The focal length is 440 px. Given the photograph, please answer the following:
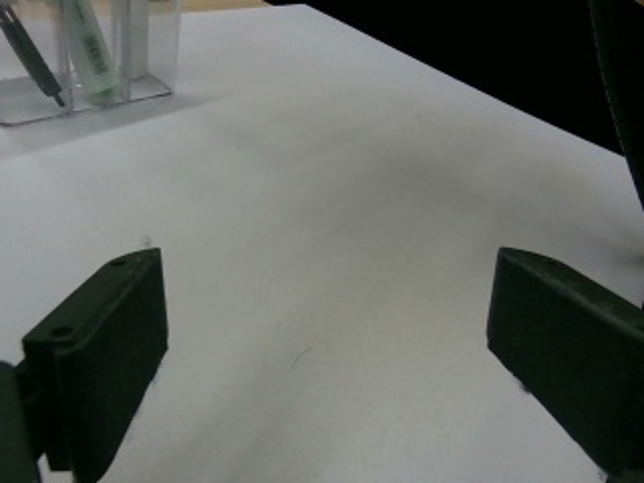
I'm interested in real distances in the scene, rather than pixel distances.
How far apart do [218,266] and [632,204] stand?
1.274ft

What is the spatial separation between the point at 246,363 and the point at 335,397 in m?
0.04

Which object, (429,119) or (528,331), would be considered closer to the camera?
(528,331)

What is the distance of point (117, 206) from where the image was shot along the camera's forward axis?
228 mm

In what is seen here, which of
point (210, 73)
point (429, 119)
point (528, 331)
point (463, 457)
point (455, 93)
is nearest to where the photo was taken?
point (528, 331)

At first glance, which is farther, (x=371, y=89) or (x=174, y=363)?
(x=371, y=89)

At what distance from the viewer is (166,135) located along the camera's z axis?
28.9cm

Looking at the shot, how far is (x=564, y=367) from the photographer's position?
0.270ft

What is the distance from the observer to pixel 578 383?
0.262ft

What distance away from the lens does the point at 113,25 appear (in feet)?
0.85

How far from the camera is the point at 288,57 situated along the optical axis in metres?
0.46

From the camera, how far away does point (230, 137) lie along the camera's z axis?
1.018 feet

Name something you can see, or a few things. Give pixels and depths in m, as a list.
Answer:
- organizer [9, 91]: 0.236 m

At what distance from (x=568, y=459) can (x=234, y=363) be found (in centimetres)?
14.9

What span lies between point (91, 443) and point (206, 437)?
99mm

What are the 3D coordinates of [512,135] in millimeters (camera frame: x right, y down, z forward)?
(194, -108, 459)

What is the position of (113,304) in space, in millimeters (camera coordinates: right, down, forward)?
(-36, 11, 72)

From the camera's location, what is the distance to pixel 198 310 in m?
0.19
